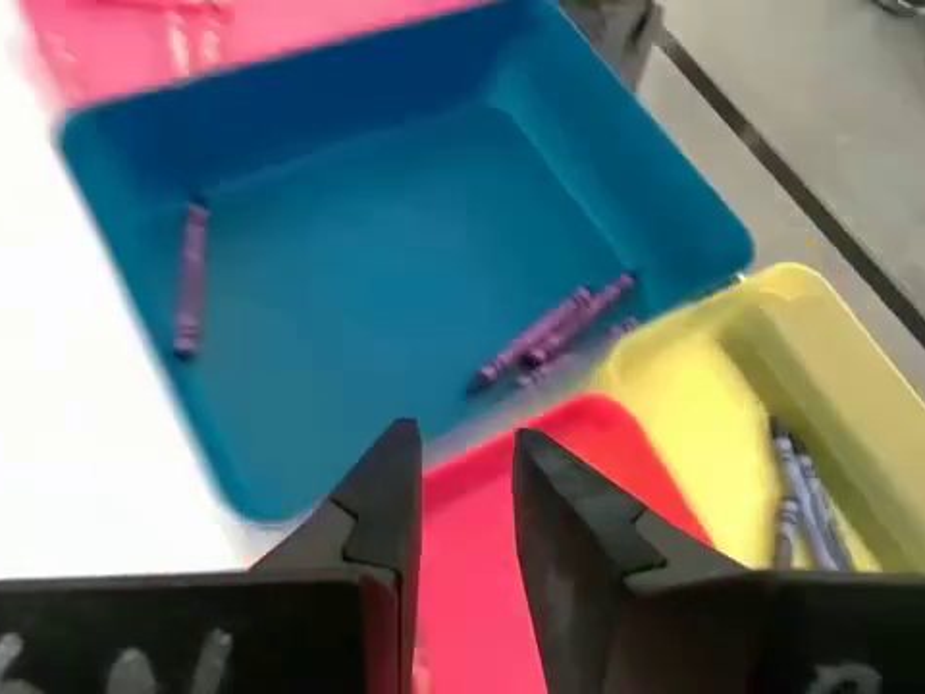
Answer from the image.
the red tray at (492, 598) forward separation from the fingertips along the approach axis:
0.098 m
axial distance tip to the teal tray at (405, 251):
0.228 m
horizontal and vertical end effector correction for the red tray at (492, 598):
0.022 m to the right; 0.120 m down
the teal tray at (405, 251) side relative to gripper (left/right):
Left
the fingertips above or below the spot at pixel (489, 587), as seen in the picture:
Above
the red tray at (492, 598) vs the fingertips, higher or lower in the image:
Lower
